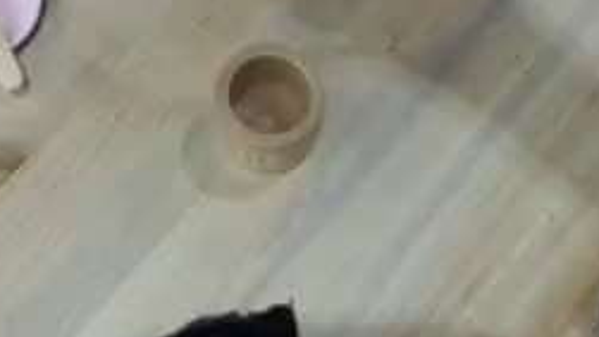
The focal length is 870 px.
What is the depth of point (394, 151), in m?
0.52
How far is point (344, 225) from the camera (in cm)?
51.2
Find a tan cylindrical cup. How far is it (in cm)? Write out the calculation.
Pixel: (266, 89)
Opposite edges: (220, 108), (318, 108)
Apparent span = 318 - 220 = 98 px
True span ≈ 5.3 cm
Distance from the camera = focal length * true span / apparent span = 870 * 5.3 / 98 = 47.1 cm
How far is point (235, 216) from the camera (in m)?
0.51
